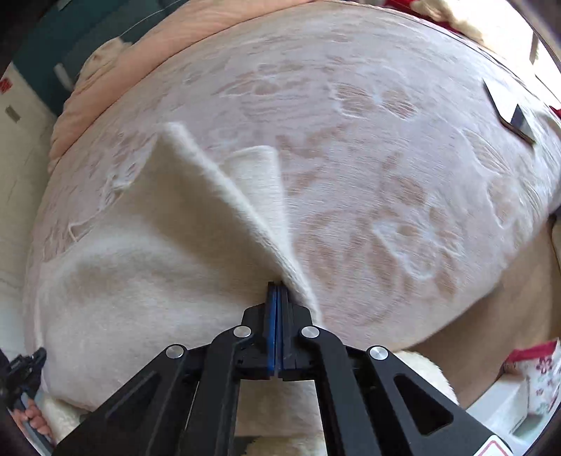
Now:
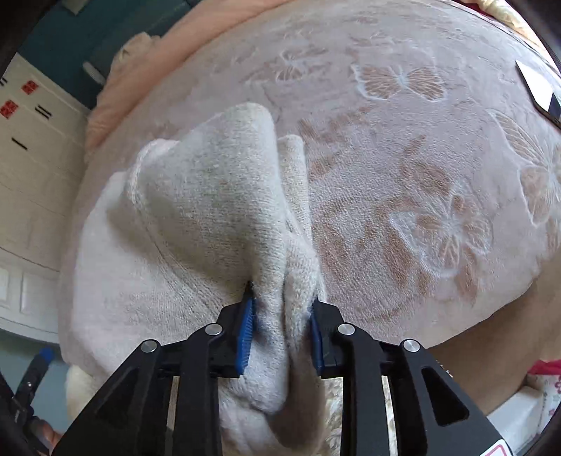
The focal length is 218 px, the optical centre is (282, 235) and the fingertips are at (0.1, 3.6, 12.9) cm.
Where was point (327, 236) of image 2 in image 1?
[315, 247]
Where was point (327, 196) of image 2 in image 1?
[311, 209]
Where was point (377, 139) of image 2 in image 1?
[356, 155]
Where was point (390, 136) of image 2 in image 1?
[368, 153]
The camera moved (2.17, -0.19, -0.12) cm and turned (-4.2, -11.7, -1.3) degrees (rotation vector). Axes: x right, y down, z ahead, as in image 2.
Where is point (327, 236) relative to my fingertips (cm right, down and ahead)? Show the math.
Match in image 1: (315, 247)
Lens distortion: small
Without the rotation = (315, 247) rotated by (4.2, 11.7, 1.3) degrees = (362, 232)
Parallax in x = 362 - 327 = 35 px
Pixels from centre = 362 - 282 = 80 px
Depth = (focal length * move right - pixels from centre * move ahead) / parallax = (218 * 2.17 - 80 * (-0.12)) / 35 = (473.06 - (-9.6)) / 35 = 482.66 / 35 = 13.8 cm
Right of the camera = (x - centre x) * depth / focal length = (327 - 282) * 13.8 / 218 = 2.8 cm
Down from the camera = (y - centre y) * depth / focal length = (236 - 235) * 13.8 / 218 = 0.1 cm
From the fingertips = (right, down, depth) - fingertips = (2.8, 0.1, 13.8) - (0.1, 3.6, 12.9) = (2.7, -3.5, 0.9) cm
Is that point where the fingertips would close? no
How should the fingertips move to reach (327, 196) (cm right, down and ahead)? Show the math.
Match in image 1: (311, 209)
Lens distortion: small
Without the rotation = (311, 209) rotated by (4.2, 11.7, 1.3) degrees = (360, 192)
Parallax in x = 360 - 327 = 33 px
Pixels from centre = 360 - 282 = 78 px
Depth = (focal length * move right - pixels from centre * move ahead) / parallax = (218 * 2.17 - 78 * (-0.12)) / 33 = (473.06 - (-9.36)) / 33 = 482.42 / 33 = 14.6 cm
Right of the camera = (x - centre x) * depth / focal length = (327 - 282) * 14.6 / 218 = 3.0 cm
Down from the camera = (y - centre y) * depth / focal length = (196 - 235) * 14.6 / 218 = -2.6 cm
From the fingertips = (right, down, depth) - fingertips = (3.0, -2.6, 14.6) - (0.1, 3.6, 12.9) = (2.9, -6.2, 1.7) cm
Is that point where the fingertips would close? no
